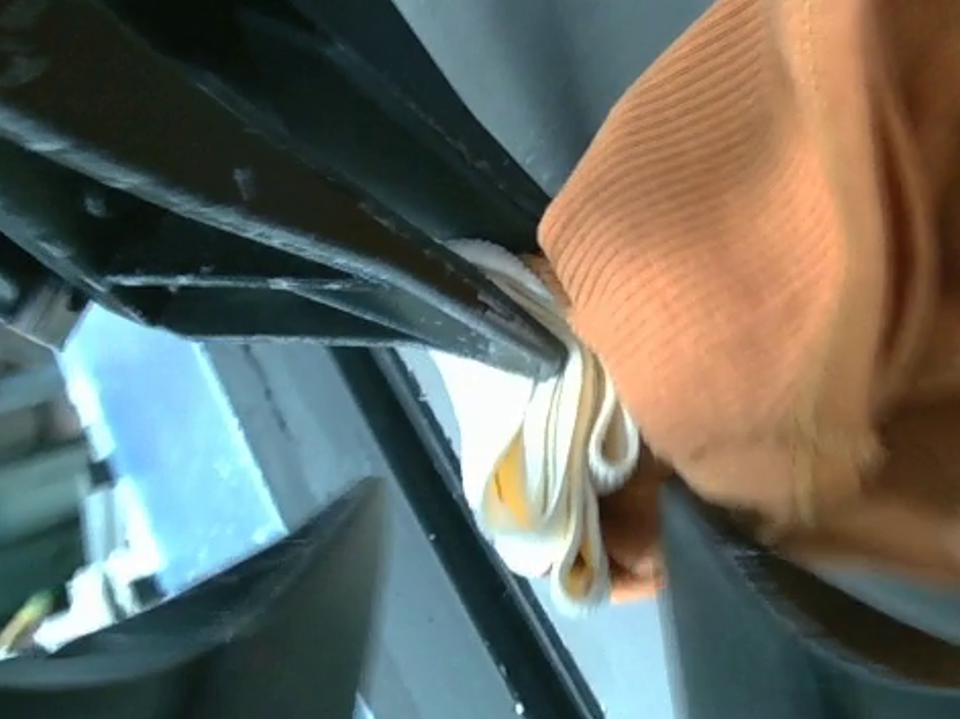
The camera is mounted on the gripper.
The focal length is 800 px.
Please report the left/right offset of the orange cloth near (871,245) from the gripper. Roughly 4 centimeters to the right for the orange cloth.
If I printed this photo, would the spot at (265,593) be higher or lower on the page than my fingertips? The spot at (265,593) is lower in the photo.
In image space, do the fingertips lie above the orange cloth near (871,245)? No.
